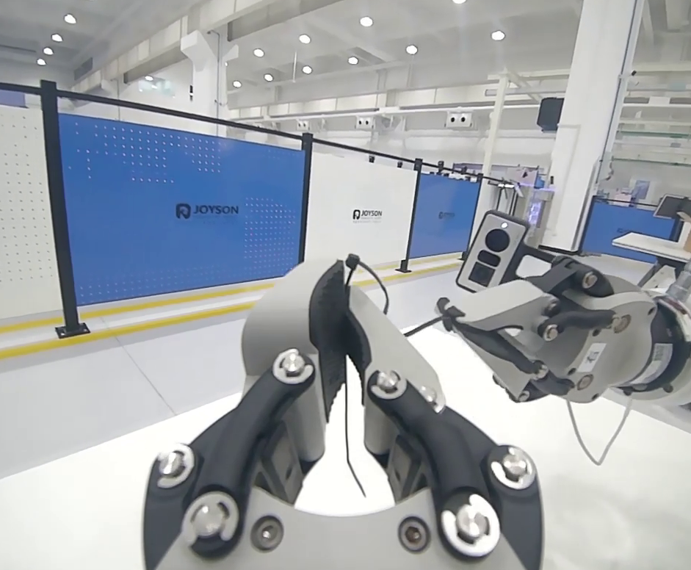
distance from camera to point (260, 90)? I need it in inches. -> 236.2 inches
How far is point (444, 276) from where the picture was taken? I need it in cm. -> 362.8 centimeters
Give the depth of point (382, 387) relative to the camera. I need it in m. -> 0.085 meters
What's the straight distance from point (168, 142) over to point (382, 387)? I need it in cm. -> 204.8 centimeters
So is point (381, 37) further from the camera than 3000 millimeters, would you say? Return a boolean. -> true
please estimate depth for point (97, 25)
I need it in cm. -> 515.7 centimeters
